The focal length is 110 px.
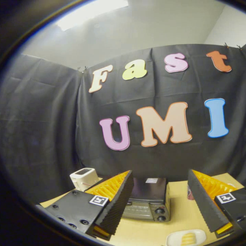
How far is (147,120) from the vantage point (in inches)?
30.20

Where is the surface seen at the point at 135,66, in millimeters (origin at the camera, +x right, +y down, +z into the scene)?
(63, -560, 861)

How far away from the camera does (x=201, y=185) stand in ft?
0.23

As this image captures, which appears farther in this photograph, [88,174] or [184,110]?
[88,174]

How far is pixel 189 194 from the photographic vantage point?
1.250 feet

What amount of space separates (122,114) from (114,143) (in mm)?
276

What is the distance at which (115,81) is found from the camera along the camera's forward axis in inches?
36.97

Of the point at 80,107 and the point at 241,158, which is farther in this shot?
the point at 80,107

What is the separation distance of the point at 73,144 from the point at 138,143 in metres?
0.68

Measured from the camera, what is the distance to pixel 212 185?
6.5cm

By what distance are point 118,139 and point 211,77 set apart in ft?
2.93

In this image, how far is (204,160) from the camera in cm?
56.7

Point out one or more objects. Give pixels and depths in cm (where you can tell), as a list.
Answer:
- counter (181, 212)
- toaster oven (147, 201): 27.9 cm
- small white plate (176, 236)

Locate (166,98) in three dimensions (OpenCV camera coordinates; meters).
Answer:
(0.290, -0.197, 0.711)

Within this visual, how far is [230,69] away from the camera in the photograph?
1.510ft

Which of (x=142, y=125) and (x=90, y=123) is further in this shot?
(x=90, y=123)

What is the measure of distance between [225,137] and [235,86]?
45.7 centimetres

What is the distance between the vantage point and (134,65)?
0.86 meters
